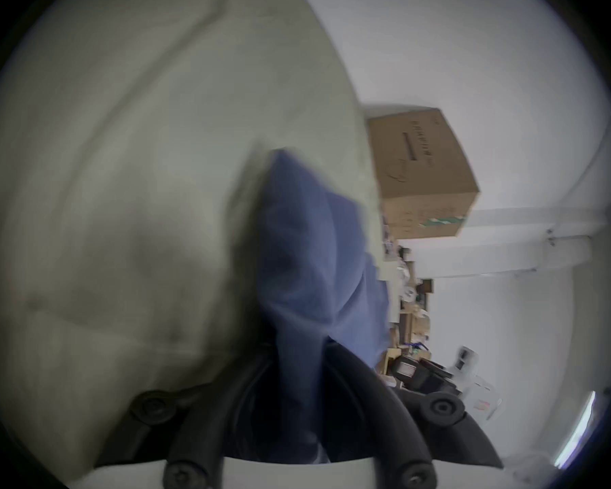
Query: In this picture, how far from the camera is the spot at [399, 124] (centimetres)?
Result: 88.5 centimetres
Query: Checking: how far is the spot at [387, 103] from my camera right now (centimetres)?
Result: 86.5 centimetres
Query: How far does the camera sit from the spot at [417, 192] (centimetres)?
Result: 74.1 centimetres
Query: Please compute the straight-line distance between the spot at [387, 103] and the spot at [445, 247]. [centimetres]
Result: 240.9 centimetres
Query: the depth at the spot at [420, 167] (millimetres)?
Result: 762 millimetres
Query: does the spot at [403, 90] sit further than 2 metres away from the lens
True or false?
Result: false
